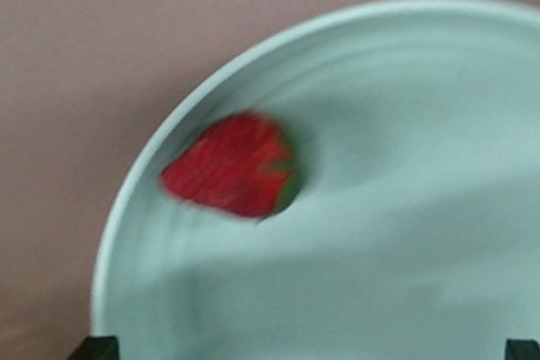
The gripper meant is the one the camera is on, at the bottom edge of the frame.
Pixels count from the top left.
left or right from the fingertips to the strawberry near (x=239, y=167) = left
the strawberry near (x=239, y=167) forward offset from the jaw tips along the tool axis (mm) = 30
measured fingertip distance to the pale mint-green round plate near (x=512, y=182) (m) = 0.083
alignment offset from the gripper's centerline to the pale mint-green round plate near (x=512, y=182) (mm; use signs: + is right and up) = [60, 34]
